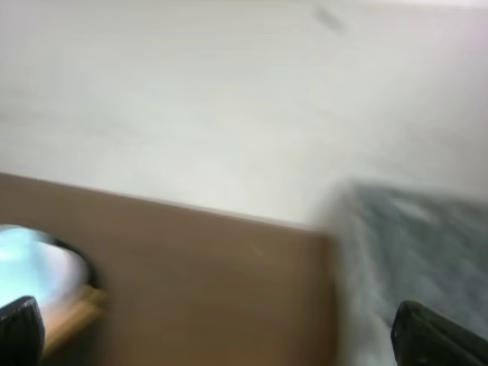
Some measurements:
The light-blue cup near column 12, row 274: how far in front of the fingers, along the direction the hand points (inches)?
8.4 inches
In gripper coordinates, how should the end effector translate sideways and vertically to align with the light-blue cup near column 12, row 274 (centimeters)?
19.8 centimeters left; 15.8 centimeters down
